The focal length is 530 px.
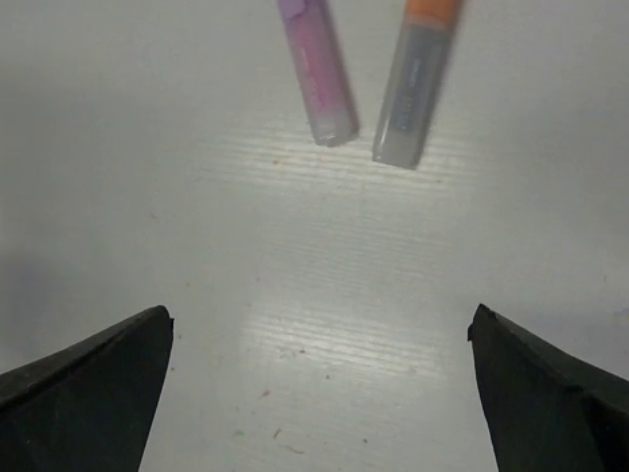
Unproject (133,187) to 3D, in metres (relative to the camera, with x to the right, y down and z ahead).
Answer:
(-0.131, -0.035, 0.389)

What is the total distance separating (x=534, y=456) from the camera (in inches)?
3.92

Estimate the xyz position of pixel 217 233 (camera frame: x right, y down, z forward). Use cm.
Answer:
(-6.5, -0.2, 35.8)

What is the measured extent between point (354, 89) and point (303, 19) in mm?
49

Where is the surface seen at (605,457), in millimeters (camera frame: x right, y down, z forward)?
(42, 32, 72)

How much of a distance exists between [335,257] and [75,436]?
0.752ft

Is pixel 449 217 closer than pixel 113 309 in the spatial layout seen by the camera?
Yes

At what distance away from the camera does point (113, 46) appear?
39.0 cm

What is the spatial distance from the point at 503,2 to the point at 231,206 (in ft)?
0.65

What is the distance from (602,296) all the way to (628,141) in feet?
0.25

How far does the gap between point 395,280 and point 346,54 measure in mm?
134

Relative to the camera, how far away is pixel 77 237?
419mm

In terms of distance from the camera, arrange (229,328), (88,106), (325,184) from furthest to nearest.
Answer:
(88,106) → (229,328) → (325,184)

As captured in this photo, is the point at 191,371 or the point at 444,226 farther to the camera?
the point at 191,371

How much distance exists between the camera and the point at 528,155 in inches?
10.52

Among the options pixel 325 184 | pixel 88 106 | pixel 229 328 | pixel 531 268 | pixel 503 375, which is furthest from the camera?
pixel 88 106

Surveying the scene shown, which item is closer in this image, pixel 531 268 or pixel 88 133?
pixel 531 268

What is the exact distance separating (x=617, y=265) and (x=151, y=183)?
0.981 feet

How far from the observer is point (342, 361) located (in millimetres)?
321

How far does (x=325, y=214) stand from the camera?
12.62 inches

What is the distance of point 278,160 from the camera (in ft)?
1.09

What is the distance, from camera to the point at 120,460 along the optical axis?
0.12 m

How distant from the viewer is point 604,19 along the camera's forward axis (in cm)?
24.9
